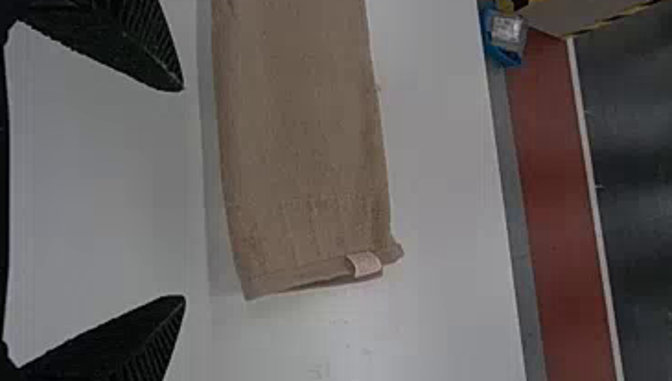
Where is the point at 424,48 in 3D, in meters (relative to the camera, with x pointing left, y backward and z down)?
(-0.107, -0.481, -0.172)

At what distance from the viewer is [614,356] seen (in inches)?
99.45

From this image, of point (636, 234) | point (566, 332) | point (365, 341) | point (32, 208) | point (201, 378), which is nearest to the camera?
point (32, 208)

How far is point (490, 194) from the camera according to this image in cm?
52.3

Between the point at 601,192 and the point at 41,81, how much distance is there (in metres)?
3.199

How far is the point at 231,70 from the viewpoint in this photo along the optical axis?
32.6cm

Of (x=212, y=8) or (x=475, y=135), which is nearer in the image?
(x=212, y=8)

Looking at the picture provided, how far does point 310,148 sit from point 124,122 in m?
0.149

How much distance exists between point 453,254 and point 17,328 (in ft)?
1.314

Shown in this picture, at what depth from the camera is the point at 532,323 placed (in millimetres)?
2018

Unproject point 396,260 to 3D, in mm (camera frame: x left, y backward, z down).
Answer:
(-62, -405, 71)

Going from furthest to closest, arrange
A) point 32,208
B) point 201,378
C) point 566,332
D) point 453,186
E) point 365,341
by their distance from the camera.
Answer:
point 566,332
point 453,186
point 365,341
point 201,378
point 32,208

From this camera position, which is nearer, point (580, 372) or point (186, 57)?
point (186, 57)

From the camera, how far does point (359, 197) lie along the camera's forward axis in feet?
1.258

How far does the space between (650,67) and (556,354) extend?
10.609 feet

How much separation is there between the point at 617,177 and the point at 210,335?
3.447 metres

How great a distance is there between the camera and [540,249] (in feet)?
7.039

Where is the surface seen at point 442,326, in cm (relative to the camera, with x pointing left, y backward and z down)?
(-11.9, -44.0, 15.1)

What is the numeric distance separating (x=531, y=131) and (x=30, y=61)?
2.395 metres

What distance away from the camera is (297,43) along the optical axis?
0.368 m

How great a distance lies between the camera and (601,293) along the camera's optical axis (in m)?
2.529

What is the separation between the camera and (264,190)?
1.082 feet

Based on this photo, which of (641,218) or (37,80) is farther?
(641,218)
